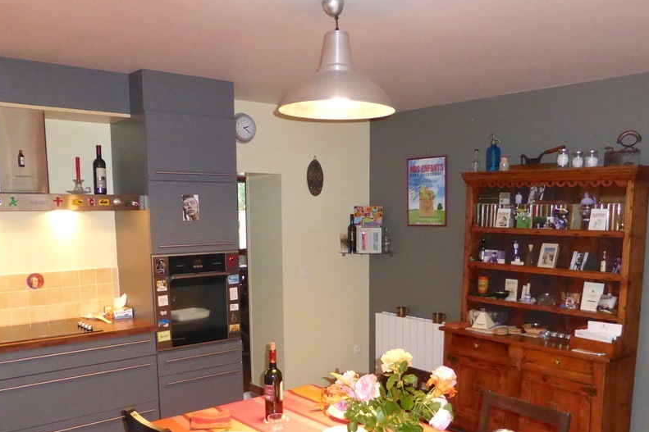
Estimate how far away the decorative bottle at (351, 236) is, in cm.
527.0
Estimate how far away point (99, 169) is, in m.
3.626
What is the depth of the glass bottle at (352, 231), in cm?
527.0
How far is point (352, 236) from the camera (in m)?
5.233
